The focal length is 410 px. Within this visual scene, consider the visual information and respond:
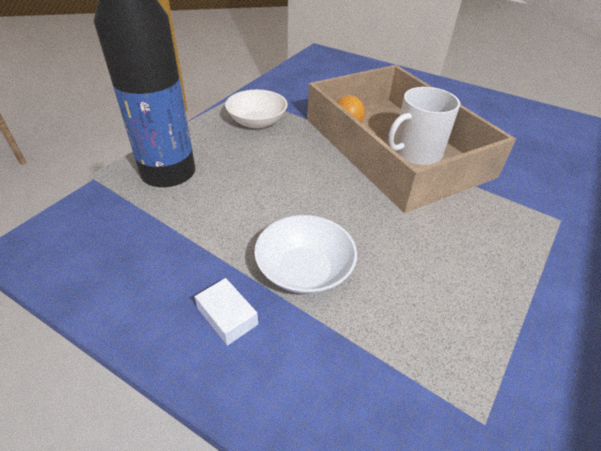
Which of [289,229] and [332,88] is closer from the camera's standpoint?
[289,229]

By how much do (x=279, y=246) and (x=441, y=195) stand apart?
27.1 centimetres

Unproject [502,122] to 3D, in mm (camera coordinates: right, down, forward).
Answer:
(405, -205, 814)

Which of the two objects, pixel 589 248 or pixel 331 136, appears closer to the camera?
pixel 589 248

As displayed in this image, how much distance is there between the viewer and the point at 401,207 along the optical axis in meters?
0.612

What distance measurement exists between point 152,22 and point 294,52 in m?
1.565

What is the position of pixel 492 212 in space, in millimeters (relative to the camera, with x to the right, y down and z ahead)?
(292, -20, 619)

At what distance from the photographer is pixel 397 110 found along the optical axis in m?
0.830

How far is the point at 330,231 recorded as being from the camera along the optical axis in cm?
54.3

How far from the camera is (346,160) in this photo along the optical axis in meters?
0.703

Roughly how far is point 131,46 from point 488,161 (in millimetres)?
528

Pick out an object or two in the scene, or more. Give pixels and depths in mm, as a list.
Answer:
- bowl (256, 107): 807 mm
- block (226, 310): 448 mm
- mug (423, 126): 649 mm

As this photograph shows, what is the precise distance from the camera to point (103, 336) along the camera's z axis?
44.9 centimetres

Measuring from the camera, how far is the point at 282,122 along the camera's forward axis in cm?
78.7

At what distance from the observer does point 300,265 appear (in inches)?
20.70

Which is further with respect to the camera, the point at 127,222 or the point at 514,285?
the point at 127,222

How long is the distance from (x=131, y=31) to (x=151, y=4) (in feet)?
0.136

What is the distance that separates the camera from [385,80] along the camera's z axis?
0.819 meters
